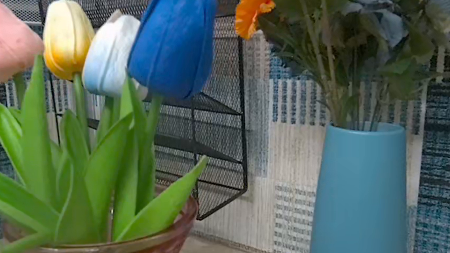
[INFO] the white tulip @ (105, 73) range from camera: 8.3 inches
